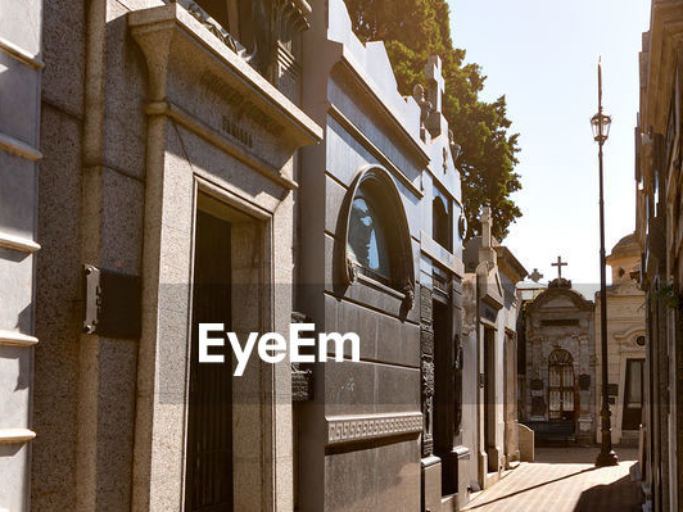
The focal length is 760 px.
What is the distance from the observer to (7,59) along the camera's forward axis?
15.1ft

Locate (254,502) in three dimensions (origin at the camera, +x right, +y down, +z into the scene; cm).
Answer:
(-77, 225, 674)

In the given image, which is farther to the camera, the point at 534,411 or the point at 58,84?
the point at 534,411

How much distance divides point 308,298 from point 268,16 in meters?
2.83

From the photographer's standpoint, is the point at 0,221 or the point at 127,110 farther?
the point at 127,110

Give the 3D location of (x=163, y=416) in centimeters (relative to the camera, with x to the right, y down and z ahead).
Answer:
(-123, 115, 534)

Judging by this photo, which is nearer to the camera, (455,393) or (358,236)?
(358,236)

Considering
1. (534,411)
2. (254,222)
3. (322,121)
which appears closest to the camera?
(254,222)

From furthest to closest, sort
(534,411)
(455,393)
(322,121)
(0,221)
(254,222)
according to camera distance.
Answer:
(534,411)
(455,393)
(322,121)
(254,222)
(0,221)

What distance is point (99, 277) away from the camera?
16.5ft

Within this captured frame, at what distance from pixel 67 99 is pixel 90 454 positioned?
2.27 metres

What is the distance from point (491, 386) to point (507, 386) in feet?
8.88

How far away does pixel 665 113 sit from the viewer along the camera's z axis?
7551mm

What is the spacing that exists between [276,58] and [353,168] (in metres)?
1.89

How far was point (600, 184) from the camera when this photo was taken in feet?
75.4

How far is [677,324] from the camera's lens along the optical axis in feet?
16.2

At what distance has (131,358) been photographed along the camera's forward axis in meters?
5.30

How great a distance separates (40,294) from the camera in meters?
4.76

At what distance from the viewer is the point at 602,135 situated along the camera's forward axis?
23613mm

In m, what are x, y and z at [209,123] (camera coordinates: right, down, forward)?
(-1.01, -1.01, 6.25)

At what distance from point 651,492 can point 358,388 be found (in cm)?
544

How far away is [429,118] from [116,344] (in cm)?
928

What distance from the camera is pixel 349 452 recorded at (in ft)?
27.8
